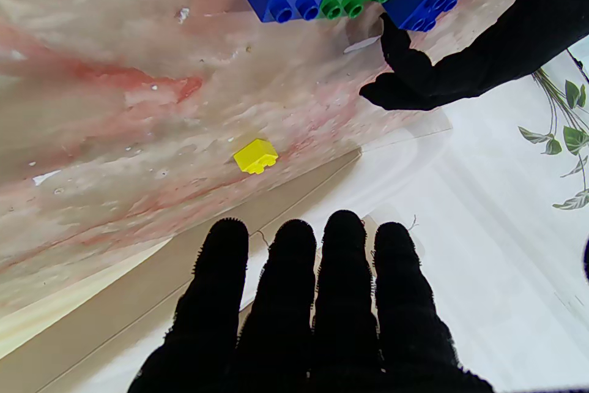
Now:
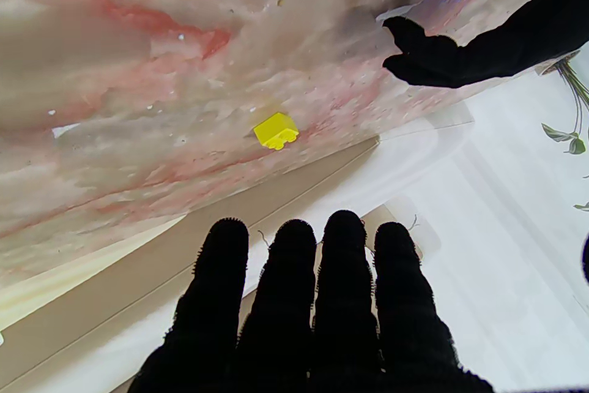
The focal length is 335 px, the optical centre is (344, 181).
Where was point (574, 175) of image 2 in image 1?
[551, 175]
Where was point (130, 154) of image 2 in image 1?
[112, 191]
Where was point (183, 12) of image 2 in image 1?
[155, 67]
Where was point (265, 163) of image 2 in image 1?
[249, 184]
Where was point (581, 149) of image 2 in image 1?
[558, 149]
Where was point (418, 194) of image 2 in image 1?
[401, 203]
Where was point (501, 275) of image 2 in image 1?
[485, 277]
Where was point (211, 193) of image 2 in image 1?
[196, 215]
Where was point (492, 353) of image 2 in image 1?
[479, 355]
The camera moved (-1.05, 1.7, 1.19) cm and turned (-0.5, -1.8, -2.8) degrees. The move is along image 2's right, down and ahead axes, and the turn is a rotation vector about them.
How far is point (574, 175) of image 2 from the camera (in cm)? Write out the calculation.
Same point in image 1: (551, 175)
Lens distortion: small
Corrected for the turn = (551, 175) rotated by (0.5, 1.8, 2.8) degrees = (566, 183)
Shift in x = 566 − 574 = -8 px, too small to triangulate
Estimated depth ≈ 76.1 cm
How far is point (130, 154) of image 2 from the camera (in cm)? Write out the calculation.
Same point in image 1: (112, 191)
Lens distortion: small
Corrected for the turn = (112, 191) rotated by (0.5, 1.8, 2.8) degrees = (127, 177)
Shift in y = 177 − 154 = 23 px
Pixels from centre = 177 − 181 = -4 px
Depth = (focal length × move down − pixels from centre × move ahead) / shift = (335 × 1.7 − (-4) × 1.19) / 23 = (569.5 − (-4.76)) / 23 = 574.26 / 23 = 25.0 cm
